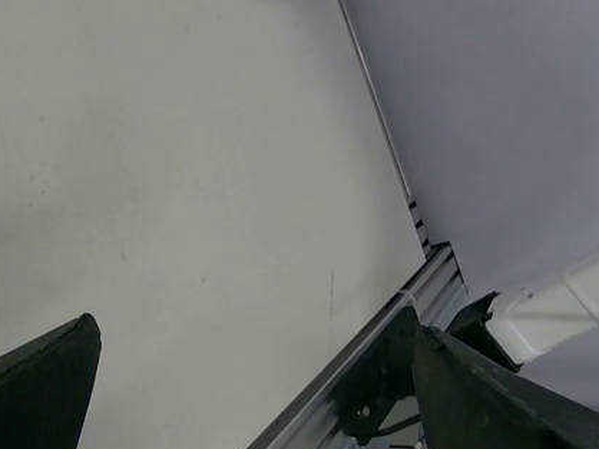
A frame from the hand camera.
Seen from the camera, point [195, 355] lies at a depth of 41.6 centimetres.
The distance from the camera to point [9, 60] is 35.1 centimetres.
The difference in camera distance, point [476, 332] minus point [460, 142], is -26.9 centimetres.
